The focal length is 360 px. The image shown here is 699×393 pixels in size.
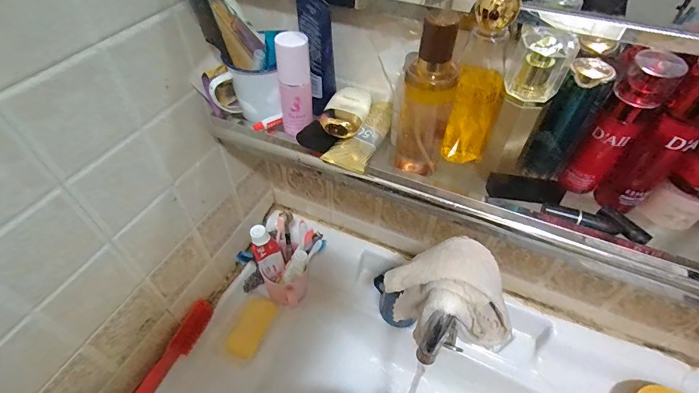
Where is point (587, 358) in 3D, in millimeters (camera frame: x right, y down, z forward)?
(404, 276, 612)

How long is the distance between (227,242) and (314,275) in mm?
185

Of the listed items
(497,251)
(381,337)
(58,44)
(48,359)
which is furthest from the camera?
(381,337)

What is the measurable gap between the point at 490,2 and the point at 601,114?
148mm

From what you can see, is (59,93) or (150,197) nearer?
(59,93)

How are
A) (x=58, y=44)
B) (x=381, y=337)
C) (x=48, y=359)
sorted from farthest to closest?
(x=381, y=337) > (x=48, y=359) > (x=58, y=44)

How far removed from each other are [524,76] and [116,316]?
1.865 ft

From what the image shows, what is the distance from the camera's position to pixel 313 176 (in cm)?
69.1

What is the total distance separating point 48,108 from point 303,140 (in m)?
0.246

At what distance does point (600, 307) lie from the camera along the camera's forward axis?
58.5 centimetres

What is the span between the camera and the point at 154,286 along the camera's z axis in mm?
539

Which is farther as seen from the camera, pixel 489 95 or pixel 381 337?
pixel 381 337

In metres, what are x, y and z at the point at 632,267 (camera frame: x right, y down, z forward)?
(0.280, 0.070, 0.357)

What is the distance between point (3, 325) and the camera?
352 millimetres

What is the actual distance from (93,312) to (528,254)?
62.0 centimetres

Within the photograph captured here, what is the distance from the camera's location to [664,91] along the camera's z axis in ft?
1.011

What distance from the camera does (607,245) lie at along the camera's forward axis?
357mm

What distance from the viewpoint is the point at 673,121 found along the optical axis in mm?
312

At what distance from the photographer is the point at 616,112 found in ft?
1.092

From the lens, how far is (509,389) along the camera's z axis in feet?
2.179

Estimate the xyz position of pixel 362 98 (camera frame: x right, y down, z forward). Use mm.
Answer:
(17, -124, 456)

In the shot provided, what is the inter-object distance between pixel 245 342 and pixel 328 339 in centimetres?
15.7

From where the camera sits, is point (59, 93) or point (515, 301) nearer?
point (59, 93)
